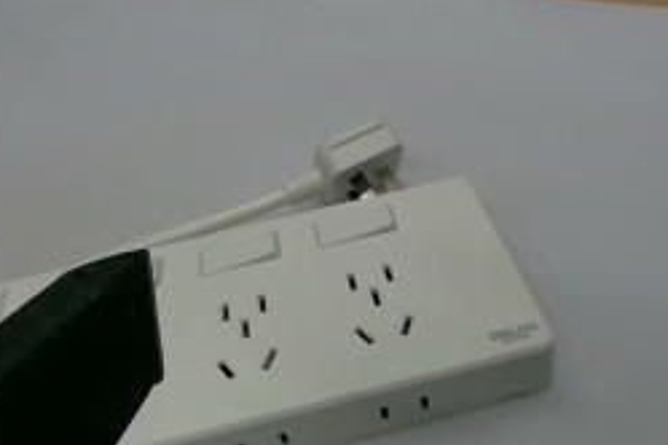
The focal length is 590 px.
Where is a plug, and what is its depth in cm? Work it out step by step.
Location: (355, 156)
Opposite edges: (319, 171), (400, 150)
Apparent size = √((400 − 319)² + (171 − 150)²) = 84 px
True size ≈ 3.5 cm
Distance from the camera = focal length × true size ÷ apparent size = 590 × 3.5 ÷ 84 = 24.6 cm
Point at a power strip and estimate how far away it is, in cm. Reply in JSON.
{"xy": [355, 325], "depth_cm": 18.7}
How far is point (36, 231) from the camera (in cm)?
27.9
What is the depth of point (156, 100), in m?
0.357
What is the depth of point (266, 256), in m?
0.211
